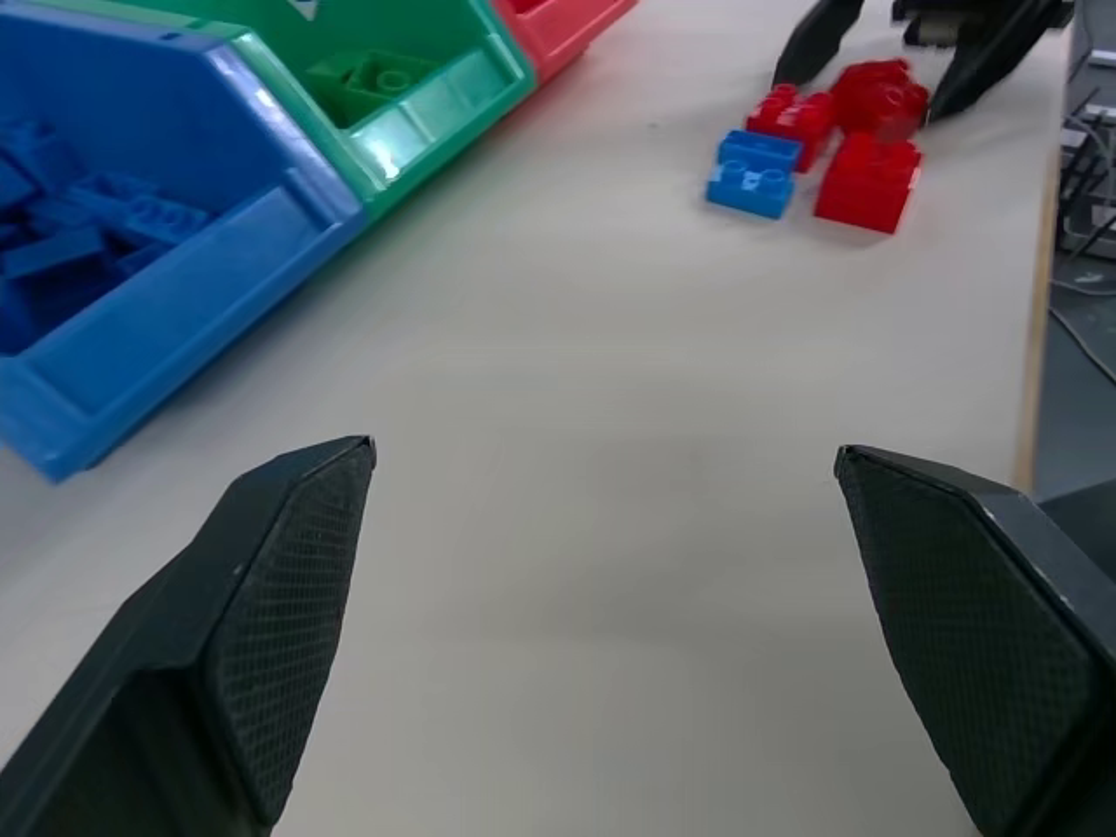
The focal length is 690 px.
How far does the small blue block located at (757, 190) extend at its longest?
3.3 cm
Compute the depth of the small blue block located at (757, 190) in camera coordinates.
26.6 cm
